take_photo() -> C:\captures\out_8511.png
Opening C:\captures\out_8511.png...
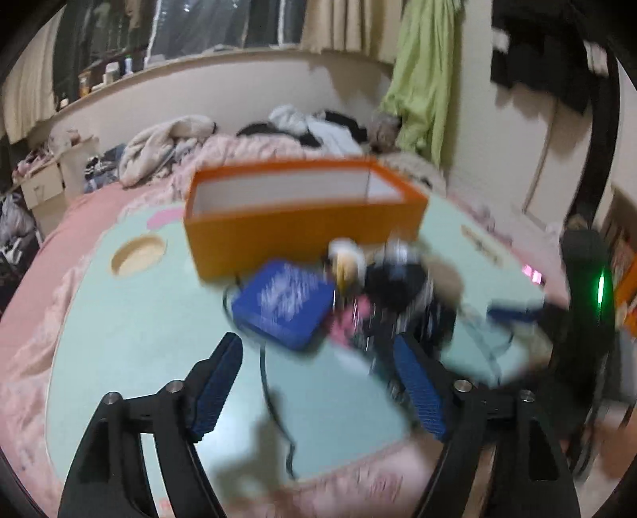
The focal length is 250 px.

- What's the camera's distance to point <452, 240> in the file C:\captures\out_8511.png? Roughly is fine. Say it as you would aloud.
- Thirty-one centimetres
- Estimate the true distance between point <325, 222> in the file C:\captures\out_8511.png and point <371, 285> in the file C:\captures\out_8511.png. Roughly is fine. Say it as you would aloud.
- Seven centimetres
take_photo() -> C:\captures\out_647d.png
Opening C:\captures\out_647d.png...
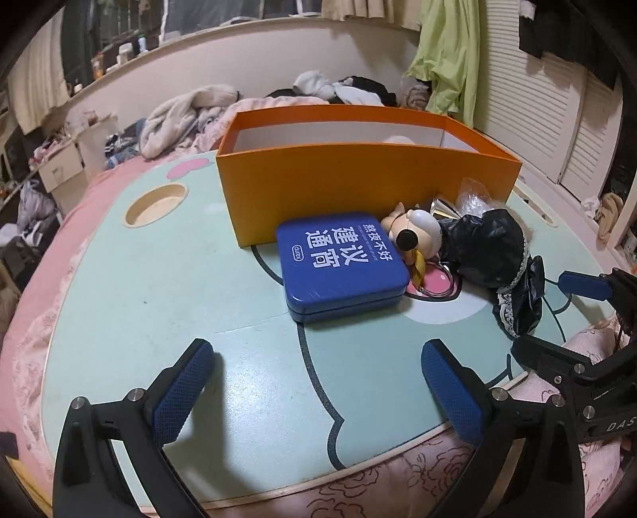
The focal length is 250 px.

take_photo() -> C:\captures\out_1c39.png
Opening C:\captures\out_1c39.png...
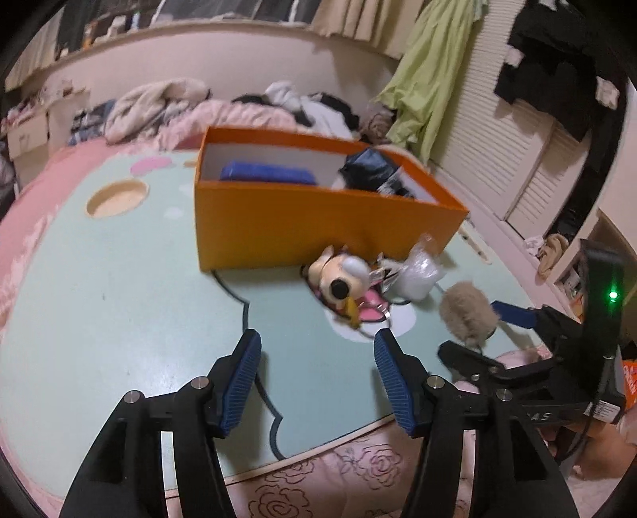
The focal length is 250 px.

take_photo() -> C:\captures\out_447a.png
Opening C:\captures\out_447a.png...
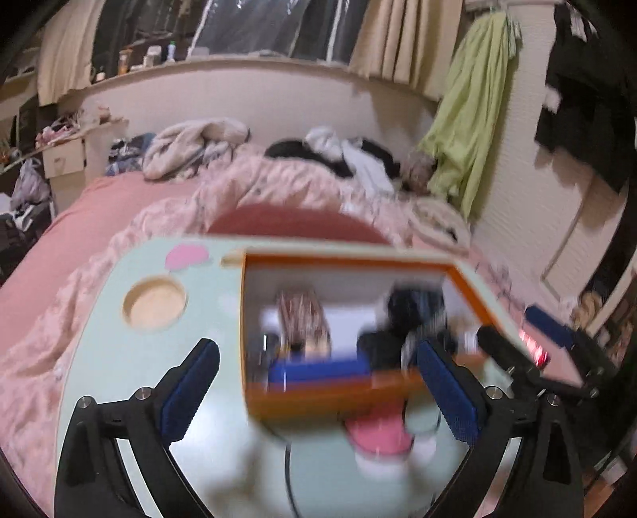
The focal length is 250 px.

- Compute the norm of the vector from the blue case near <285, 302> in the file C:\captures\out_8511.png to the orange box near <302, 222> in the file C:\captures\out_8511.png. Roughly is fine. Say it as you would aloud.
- Seven centimetres
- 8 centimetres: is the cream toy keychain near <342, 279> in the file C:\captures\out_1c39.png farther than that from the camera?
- Yep
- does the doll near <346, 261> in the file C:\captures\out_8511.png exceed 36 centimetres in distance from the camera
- Nope
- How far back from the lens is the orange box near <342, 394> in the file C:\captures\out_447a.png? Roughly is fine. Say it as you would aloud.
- Fourteen centimetres
